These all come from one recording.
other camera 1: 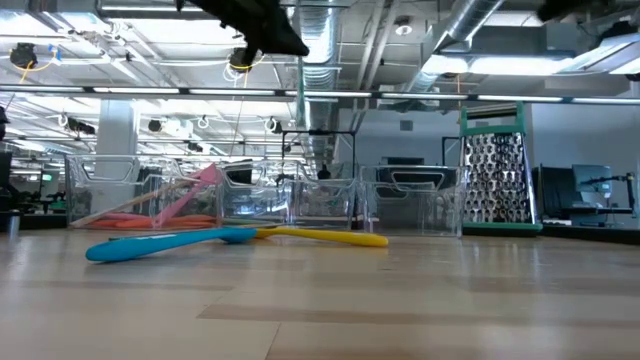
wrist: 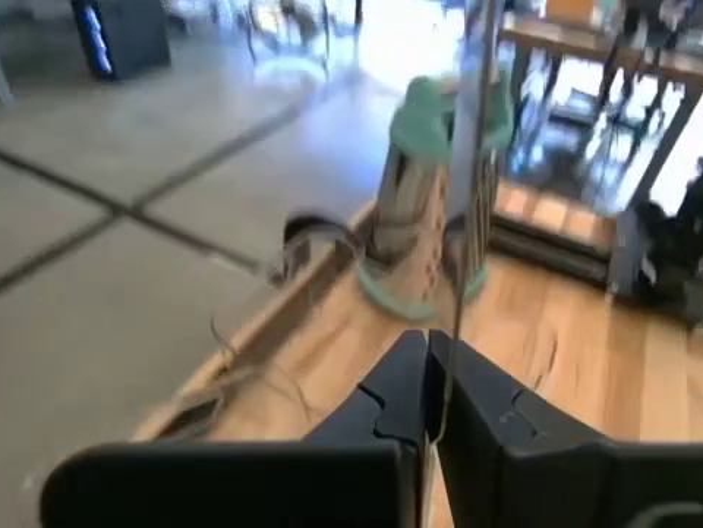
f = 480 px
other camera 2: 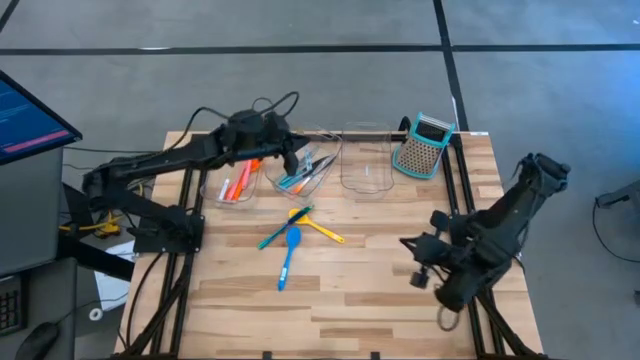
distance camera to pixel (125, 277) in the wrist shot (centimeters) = 178
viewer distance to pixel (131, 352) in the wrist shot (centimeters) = 152
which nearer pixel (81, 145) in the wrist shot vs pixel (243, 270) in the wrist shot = pixel (243, 270) in the wrist shot
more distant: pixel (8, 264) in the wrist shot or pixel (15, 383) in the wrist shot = pixel (8, 264) in the wrist shot
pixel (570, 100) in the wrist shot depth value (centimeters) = 269
